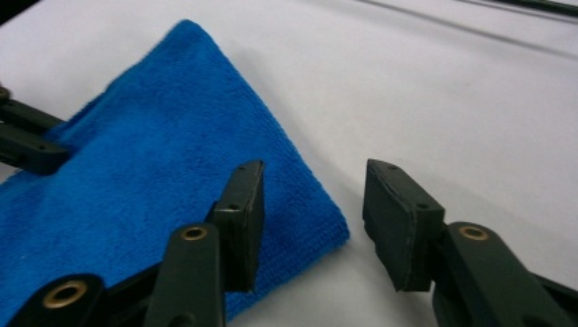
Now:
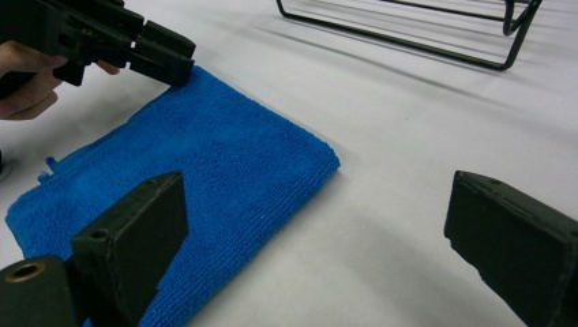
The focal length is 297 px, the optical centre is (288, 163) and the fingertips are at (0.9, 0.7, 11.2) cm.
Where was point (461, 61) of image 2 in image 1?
[538, 10]
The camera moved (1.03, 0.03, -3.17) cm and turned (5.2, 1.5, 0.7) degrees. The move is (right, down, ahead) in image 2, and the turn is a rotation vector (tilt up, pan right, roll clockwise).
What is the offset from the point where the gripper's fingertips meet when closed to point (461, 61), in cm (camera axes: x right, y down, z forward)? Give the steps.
Match in image 1: (538, 10)
Lens distortion: small
Corrected for the turn = (538, 10) rotated by (-5.2, -1.5, -0.7) degrees = (514, 43)
Shift in x = 514 − 461 = 53 px
Pixels from centre = 514 − 288 = 226 px
Depth = (focal length × move right − pixels from centre × move ahead) ÷ shift = (297 × 1.03 − 226 × (-3.17)) ÷ 53 = (305.91 − (-716.42)) ÷ 53 = 1022.33 ÷ 53 = 19.3 cm
Right of the camera = (x − centre x) × depth ÷ focal length = (461 − 288) × 19.3 ÷ 297 = 11.2 cm
Down from the camera = (y − centre y) × depth ÷ focal length = (61 − 163) × 19.3 ÷ 297 = -6.6 cm
From the fingertips = (right, down, depth) − fingertips = (11.2, -6.6, 19.3) − (0.9, 0.7, 11.2) = (10.3, -7.3, 8.1) cm
Between the fingers? no
